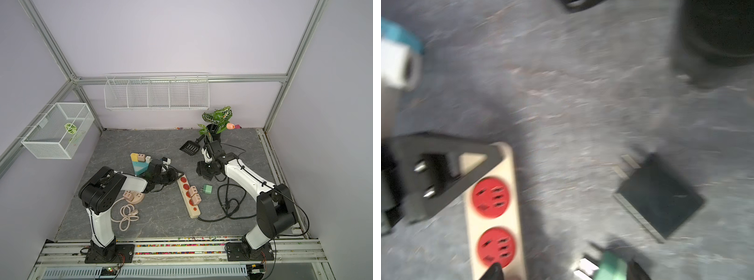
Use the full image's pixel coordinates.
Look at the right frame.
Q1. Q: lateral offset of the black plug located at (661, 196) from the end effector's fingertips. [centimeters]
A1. Right by 7.6 cm

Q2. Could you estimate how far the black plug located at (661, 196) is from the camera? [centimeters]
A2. 15.9 cm

